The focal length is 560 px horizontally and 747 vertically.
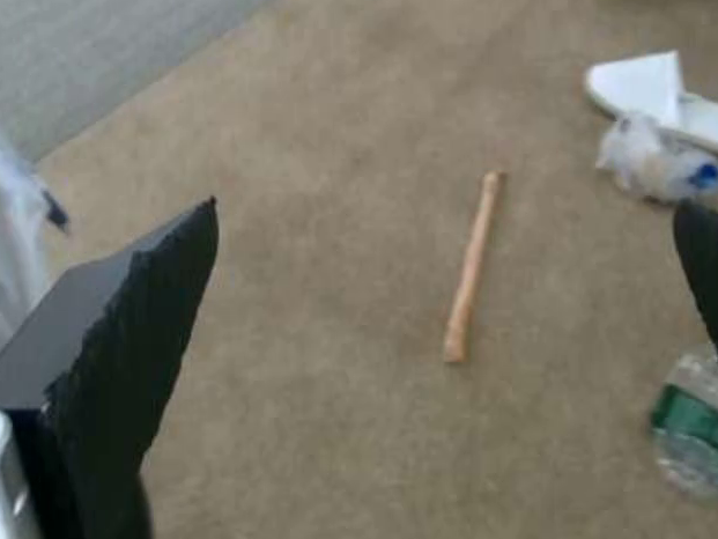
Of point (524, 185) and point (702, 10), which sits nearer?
point (524, 185)

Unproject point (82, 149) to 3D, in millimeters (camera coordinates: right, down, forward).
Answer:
(-452, -150, 939)

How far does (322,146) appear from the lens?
853 millimetres

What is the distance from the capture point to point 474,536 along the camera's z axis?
18.95 inches

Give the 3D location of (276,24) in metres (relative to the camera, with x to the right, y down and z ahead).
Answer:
(-0.167, -0.377, 1.129)

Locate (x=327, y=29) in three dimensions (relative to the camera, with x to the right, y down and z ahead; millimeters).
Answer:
(-61, -358, 1087)

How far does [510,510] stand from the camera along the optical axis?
48.9 centimetres

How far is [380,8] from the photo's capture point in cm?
111.5

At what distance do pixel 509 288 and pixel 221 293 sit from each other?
348 mm

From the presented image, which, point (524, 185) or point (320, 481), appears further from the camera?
point (524, 185)

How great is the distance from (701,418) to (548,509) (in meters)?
0.16

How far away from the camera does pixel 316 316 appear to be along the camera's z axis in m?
0.66

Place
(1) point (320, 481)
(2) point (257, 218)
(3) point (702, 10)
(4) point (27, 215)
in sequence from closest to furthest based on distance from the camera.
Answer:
(4) point (27, 215) < (1) point (320, 481) < (2) point (257, 218) < (3) point (702, 10)

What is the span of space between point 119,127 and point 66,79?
0.24m

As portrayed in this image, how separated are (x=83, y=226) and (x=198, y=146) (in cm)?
18.7

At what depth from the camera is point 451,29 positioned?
102.4cm

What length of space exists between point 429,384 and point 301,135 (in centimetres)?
42.2

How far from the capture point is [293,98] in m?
0.95

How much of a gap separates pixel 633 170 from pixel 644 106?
0.13 metres

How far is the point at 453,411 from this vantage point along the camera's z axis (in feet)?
1.82

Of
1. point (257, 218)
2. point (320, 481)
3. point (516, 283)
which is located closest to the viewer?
point (320, 481)

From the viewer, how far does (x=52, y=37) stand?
4.046 feet

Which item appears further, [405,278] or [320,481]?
[405,278]
